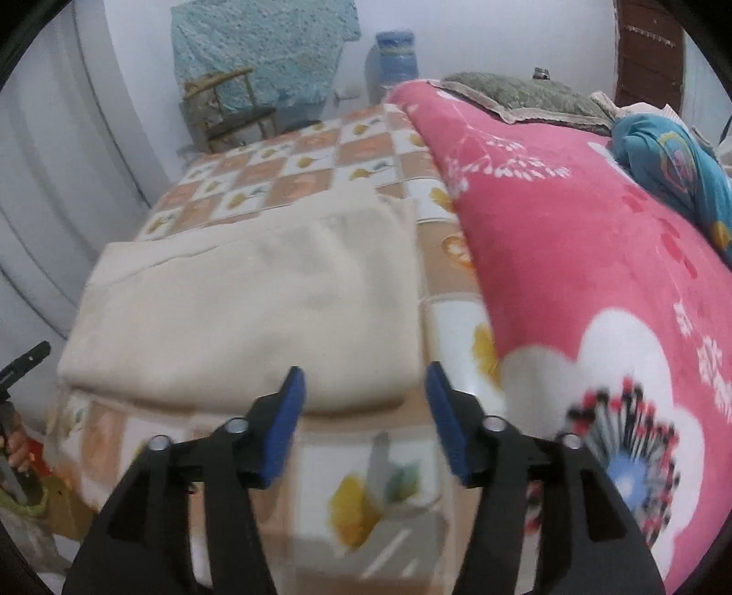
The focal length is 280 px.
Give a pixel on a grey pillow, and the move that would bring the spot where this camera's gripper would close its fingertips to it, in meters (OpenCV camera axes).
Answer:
(526, 99), offset (0.343, -0.462, 0.269)

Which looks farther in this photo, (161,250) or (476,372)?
(161,250)

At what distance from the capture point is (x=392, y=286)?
0.192 m

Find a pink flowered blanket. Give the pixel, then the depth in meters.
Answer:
[595,284], 0.157 meters

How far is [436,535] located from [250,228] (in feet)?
0.939

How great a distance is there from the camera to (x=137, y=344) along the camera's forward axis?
0.193 metres

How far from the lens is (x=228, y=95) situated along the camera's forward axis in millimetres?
1430

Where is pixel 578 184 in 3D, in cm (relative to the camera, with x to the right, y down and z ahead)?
(27.1, -14.8, 25.2)

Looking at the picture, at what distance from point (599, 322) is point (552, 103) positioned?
0.614 meters

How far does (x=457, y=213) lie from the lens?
28.3cm

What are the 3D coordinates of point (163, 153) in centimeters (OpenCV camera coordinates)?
(-128.3, -96.3, 129.5)

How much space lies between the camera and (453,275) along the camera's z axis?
219 mm

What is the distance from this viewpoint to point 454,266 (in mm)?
225

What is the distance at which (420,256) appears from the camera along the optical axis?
0.782 ft

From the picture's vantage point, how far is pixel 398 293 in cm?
18.6

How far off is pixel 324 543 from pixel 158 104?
2.190m

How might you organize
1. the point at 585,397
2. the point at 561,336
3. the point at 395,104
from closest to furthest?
1. the point at 585,397
2. the point at 561,336
3. the point at 395,104

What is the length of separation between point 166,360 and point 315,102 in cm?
198.2

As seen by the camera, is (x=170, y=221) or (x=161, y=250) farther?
(x=170, y=221)
